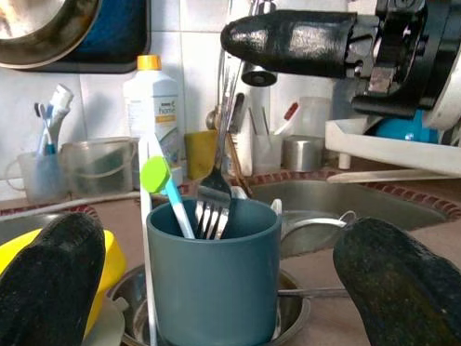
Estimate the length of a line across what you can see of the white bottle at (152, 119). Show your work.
Physical size ≈ 8.4 cm
Edges: (128, 121), (177, 118)
Apparent size = √((177 − 128)² + (121 − 118)²) = 49 px
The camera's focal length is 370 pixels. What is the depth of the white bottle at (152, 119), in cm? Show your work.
Depth = focal length × physical size / apparent size = 370 × 8.4 / 49 = 63.4 cm
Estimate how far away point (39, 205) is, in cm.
61.6
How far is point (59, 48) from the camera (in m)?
0.574
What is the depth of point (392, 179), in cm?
64.3
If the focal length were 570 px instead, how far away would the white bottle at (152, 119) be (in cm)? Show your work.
Depth = focal length × physical size / apparent size = 570 × 8.4 / 49 = 97.7 cm
